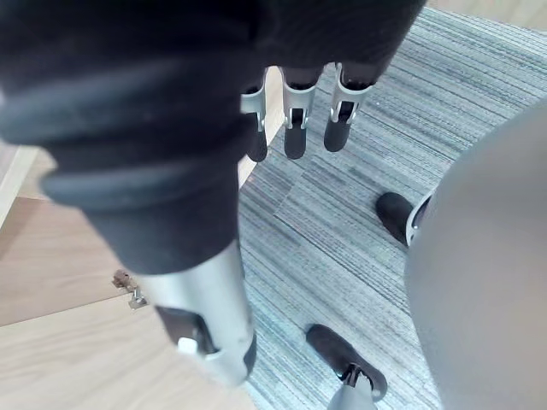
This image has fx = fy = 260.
1. i need the depth for the wooden panel seen at (68, 341)
Round it.
39cm.
2. nearer the camera? pixel (298, 392) or pixel (89, 377)
Pixel (89, 377).
3. How far from the camera would you say the grey carpet seen at (343, 214) is? Round it.
59cm.
